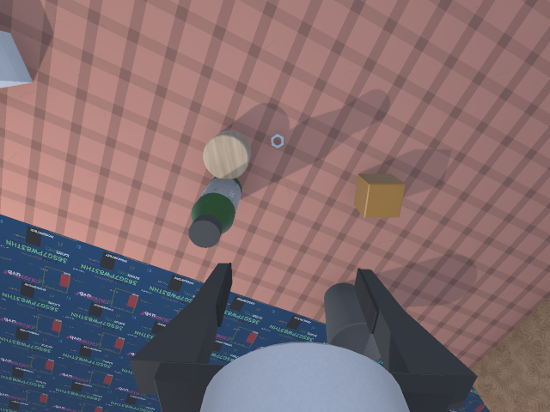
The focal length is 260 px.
In this image, the depth of the surface at column 75, row 305 is roughly 133.6 cm.
From the lens, the bottle at column 214, row 211 is about 26.4 cm away.
In the real scene, the cube at column 379, row 196 and the surface at column 24, row 90 are separated by 45.3 cm, point to point.
The cylinder at column 227, row 154 and the nut at column 282, row 141 sit about 7.5 cm from each other.
Along the camera's viewing axis, the cube at column 379, row 196 is 32.9 cm out.
From where the picture was taken, the cup at column 345, row 316 is about 36.3 cm away.
The distance from the camera to the nut at column 282, row 141 comes out to 33.7 cm.
